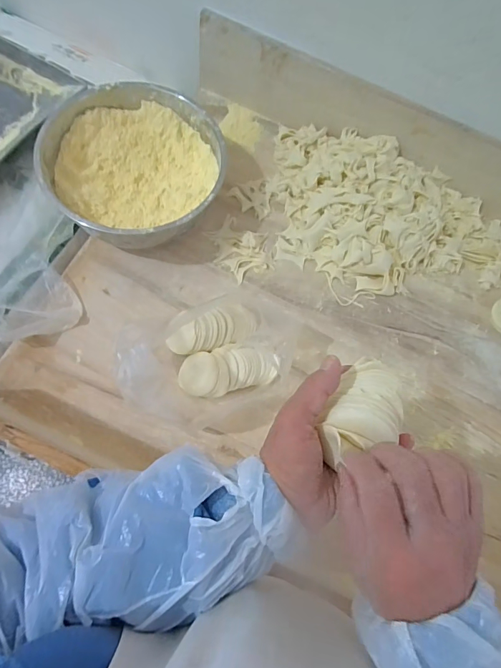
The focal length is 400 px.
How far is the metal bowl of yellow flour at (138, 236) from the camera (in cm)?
59.4
